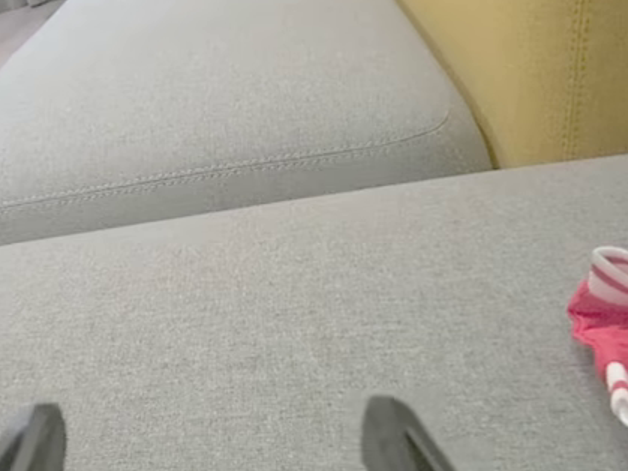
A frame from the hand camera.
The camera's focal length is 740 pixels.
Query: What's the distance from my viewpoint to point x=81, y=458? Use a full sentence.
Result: Point x=81, y=458 lies at roughly 251 mm from the camera.
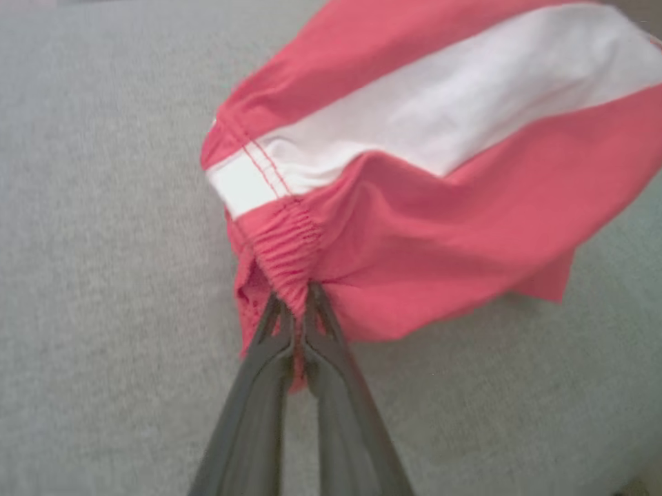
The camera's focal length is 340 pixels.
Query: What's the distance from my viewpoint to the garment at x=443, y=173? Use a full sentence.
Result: The garment at x=443, y=173 lies at roughly 102 mm from the camera.
